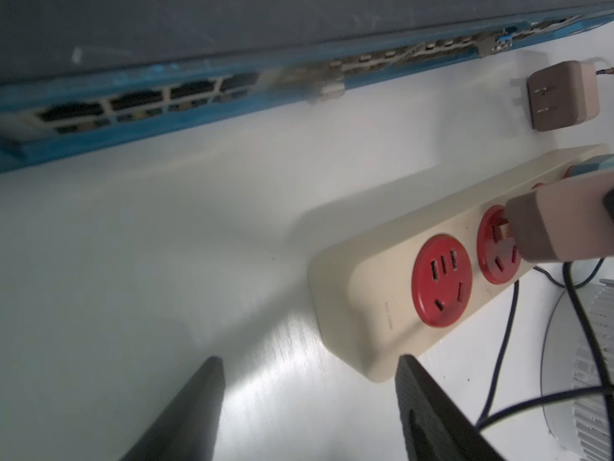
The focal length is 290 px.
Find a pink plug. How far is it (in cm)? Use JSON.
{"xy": [555, 226], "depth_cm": 11.0}
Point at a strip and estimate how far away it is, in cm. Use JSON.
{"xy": [370, 287], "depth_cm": 10.5}
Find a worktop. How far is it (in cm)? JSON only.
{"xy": [122, 260], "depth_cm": 9.3}
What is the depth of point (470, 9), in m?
0.11
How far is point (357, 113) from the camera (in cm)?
13.9
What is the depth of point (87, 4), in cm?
5.5
